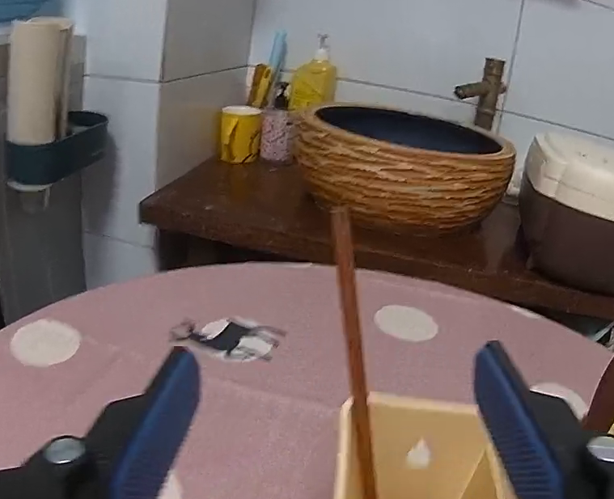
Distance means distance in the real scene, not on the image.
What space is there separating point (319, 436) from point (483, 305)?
313mm

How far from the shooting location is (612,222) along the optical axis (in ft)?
1.886

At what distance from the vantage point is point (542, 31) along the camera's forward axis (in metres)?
0.917

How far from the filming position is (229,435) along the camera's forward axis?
36.6 cm

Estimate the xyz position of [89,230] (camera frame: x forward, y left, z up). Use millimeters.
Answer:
(897, 423, 32)

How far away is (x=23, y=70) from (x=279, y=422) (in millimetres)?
533

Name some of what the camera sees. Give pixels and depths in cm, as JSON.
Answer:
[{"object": "wooden chopstick", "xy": [354, 368], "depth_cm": 19.3}]

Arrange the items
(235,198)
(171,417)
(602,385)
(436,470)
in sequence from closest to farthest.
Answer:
(171,417)
(602,385)
(436,470)
(235,198)

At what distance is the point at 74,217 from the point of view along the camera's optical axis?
86.3 centimetres

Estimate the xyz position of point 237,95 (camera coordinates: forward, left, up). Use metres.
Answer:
(1.080, 0.161, 0.348)

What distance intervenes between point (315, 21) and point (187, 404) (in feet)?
3.515

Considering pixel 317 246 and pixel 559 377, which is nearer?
pixel 559 377

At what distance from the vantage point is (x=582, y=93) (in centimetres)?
94.9

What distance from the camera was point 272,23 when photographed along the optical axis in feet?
3.431

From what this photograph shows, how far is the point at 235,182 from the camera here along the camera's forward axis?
0.897 meters

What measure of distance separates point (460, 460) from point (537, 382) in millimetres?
299

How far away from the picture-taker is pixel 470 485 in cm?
21.2

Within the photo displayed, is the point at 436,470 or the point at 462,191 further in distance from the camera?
the point at 462,191
